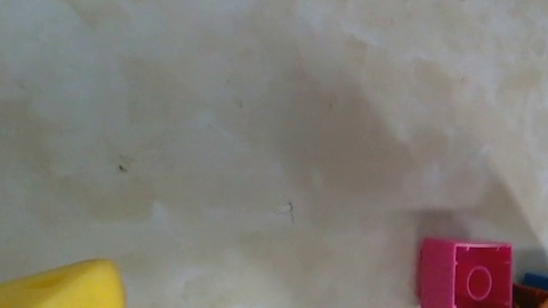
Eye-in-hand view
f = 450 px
Prompt: To blur out the pink lego at pixel (465, 277) for privacy, which half of the image can stay sharp, left or right?
Response: left

Prompt: As a diptych made by cutting this image in two, which panel shows the pink lego at pixel (465, 277), left or right?
Response: right

